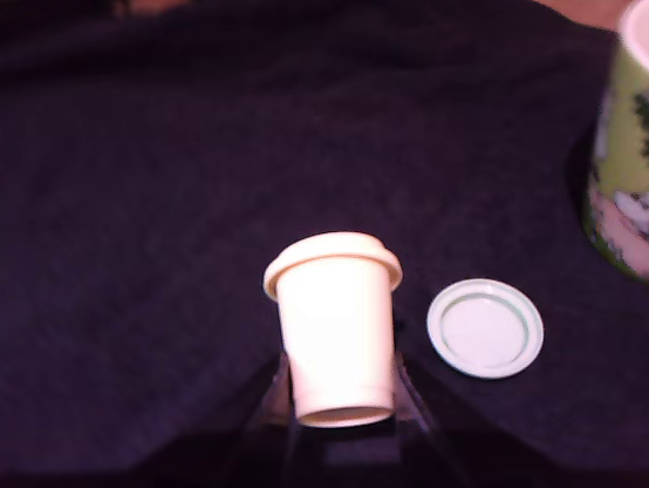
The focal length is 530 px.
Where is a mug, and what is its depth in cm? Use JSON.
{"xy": [636, 215], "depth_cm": 17.7}
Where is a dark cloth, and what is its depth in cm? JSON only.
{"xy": [134, 164], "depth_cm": 27.0}
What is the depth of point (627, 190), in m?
0.17
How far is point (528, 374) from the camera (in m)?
0.17
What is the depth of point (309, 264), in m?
0.12
